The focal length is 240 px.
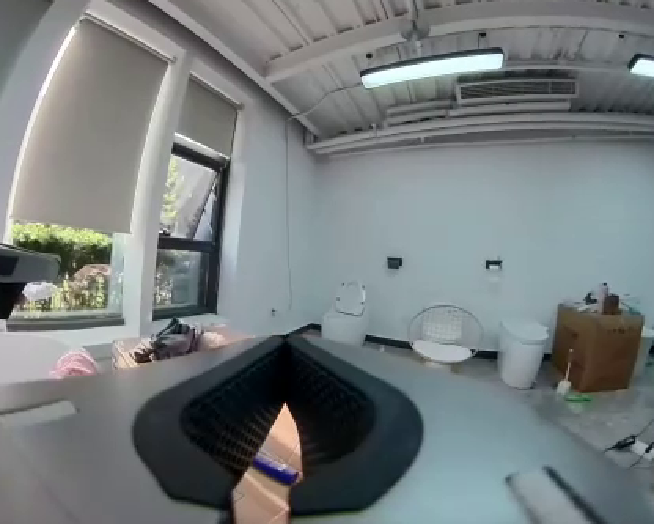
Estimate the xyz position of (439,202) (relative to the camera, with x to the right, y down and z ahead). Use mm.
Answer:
(1406, -696, 2806)

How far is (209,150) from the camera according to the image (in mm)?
1860

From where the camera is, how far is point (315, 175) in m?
3.322

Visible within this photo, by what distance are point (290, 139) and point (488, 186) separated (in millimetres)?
2492

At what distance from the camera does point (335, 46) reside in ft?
4.845

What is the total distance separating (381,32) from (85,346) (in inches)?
116.45

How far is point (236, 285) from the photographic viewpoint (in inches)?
81.74

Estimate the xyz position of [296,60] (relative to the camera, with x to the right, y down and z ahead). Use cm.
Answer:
(-21.4, -176.9, 163.7)

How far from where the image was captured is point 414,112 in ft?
7.967

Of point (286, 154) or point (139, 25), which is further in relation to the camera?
point (286, 154)

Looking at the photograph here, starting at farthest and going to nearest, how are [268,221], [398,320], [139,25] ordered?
[398,320] > [268,221] > [139,25]

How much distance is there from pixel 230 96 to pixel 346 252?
7.824 ft

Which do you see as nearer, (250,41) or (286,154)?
(250,41)

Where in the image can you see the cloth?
(76,362)

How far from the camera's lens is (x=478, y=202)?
8.589 ft

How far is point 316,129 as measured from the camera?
2853mm

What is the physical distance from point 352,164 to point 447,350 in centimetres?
260.0

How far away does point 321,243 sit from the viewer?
341.8cm
